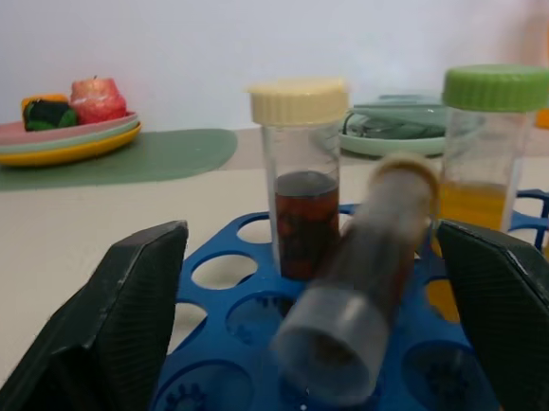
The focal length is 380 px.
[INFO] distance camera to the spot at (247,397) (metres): 0.11
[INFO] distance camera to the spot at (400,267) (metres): 0.12
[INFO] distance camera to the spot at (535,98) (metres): 0.12
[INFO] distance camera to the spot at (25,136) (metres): 0.41
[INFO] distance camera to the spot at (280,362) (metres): 0.11
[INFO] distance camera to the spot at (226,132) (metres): 0.54
